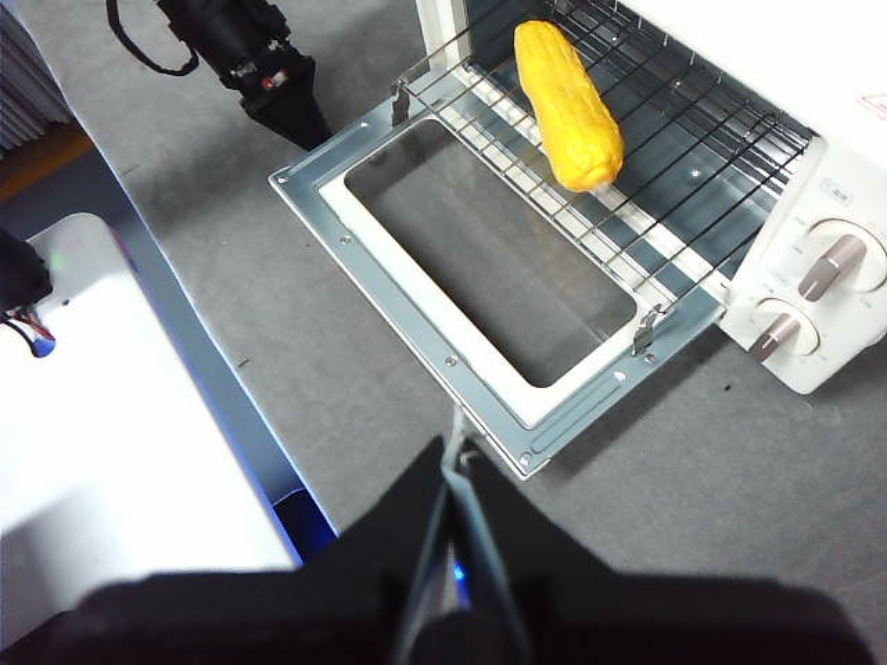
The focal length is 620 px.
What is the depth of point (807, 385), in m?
0.358
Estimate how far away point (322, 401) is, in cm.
43.0
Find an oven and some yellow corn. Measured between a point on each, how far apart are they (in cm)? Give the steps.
Oven: pixel (541, 297), depth ≈ 44.4 cm
Yellow corn: pixel (577, 125), depth ≈ 36.6 cm
Gap across the image ≈ 9.7 cm
Depth gap = 44.4 − 36.6 = 7.8 cm
Total distance = √(gap across the image² + depth gap²) = √(9.7² + 7.8²) = 12.4 cm
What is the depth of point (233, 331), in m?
0.458
